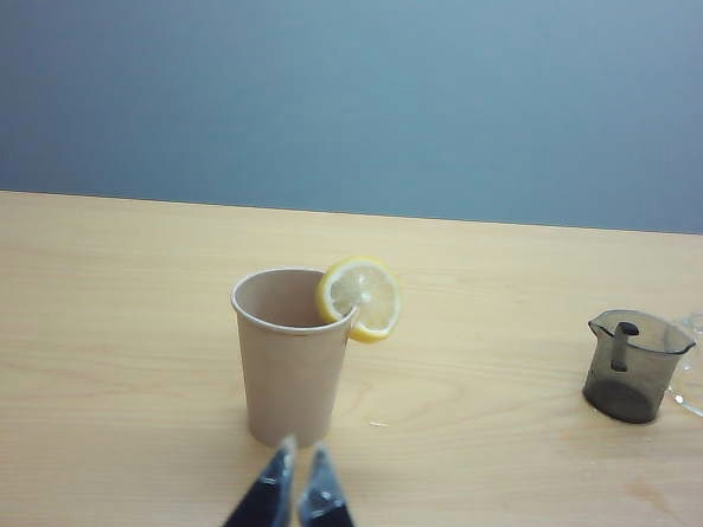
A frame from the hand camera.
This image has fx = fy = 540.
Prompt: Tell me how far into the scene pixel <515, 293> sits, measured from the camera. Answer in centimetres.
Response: 55.5 cm

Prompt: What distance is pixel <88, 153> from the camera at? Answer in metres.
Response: 0.687 m

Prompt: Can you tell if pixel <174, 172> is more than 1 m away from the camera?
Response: no

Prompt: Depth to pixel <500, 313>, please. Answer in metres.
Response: 0.513 m

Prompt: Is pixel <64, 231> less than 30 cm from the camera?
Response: no

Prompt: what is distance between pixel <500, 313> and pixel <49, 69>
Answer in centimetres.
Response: 58.9 cm

